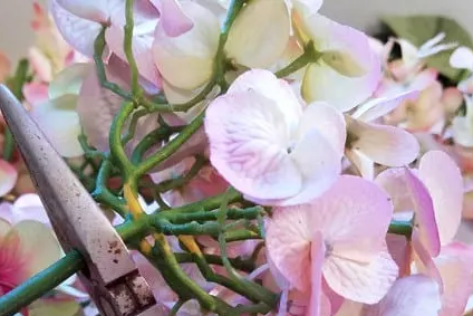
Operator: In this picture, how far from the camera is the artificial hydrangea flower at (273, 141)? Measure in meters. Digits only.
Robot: 0.326
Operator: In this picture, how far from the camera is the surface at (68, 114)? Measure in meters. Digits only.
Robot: 0.408
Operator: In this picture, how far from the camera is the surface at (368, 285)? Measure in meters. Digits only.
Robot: 0.327
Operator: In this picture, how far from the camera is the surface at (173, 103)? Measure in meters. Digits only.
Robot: 0.362
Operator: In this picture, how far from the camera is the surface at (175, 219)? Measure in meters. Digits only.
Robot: 0.342
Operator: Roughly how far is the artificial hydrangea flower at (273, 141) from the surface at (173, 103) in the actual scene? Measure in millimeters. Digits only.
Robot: 47
